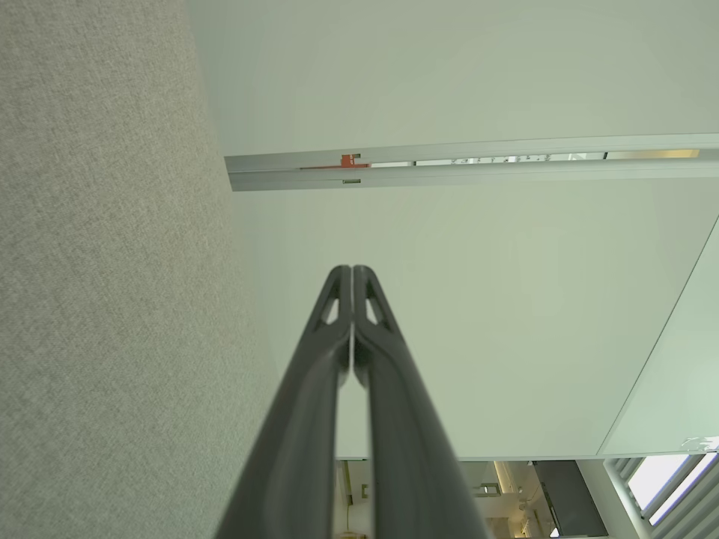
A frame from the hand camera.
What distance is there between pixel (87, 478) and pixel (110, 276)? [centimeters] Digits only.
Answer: 10.5
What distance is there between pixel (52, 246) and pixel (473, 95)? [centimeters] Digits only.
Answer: 63.0
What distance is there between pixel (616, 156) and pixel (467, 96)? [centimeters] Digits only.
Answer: 30.5
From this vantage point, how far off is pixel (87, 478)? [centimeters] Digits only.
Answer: 17.7
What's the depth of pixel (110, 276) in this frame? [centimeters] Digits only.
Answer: 19.5
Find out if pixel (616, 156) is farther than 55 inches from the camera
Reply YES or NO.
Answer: NO.
